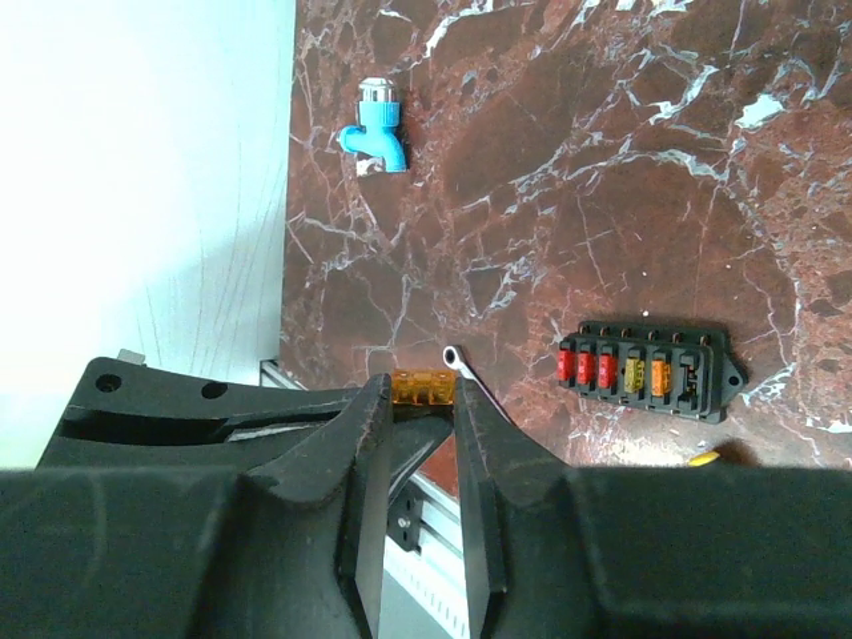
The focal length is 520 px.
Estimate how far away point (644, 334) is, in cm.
31.1
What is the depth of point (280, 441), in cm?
15.8
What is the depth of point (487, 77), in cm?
41.1
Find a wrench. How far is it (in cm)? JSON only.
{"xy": [454, 353], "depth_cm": 46.1}
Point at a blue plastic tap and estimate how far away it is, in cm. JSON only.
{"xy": [374, 139], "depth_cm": 49.4}
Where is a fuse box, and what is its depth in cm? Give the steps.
Pixel: (679, 372)
Edge pixels: (559, 366), (746, 377)
Span in the image = √((746 - 559)² + (377 - 366)²) = 187 px
Actual span ≈ 10.1 cm
Distance = focal length × actual span / span in the image = 520 × 10.1 / 187 = 28.1 cm
